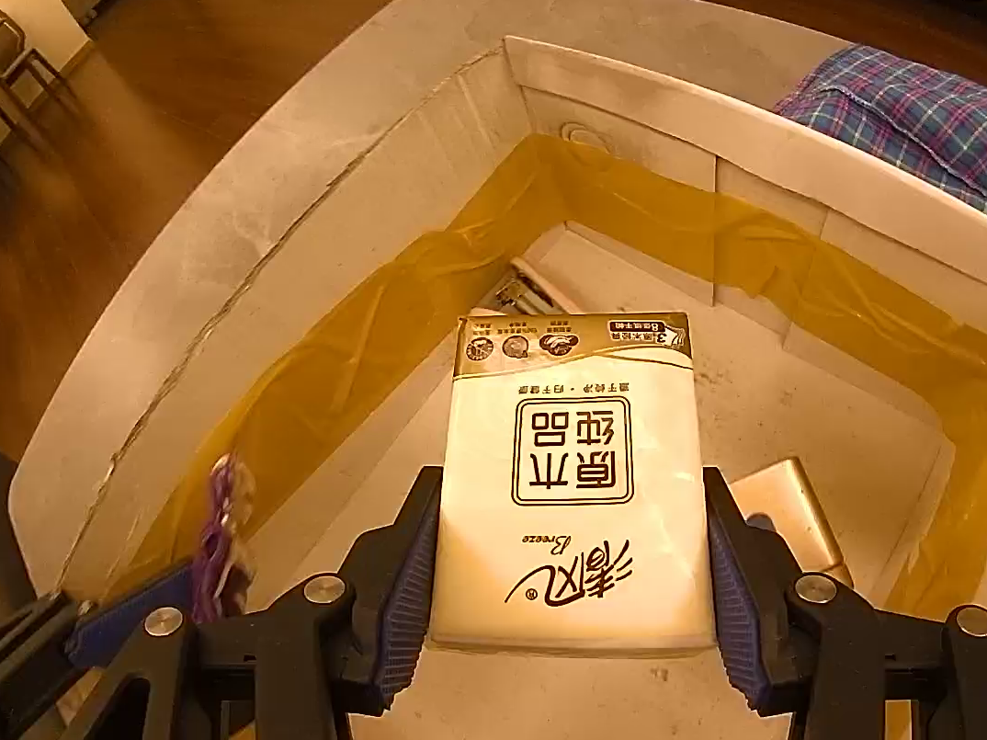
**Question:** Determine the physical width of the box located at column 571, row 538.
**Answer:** Approximately 4.9 centimetres.

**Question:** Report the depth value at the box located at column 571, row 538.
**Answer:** Approximately 9.7 centimetres.

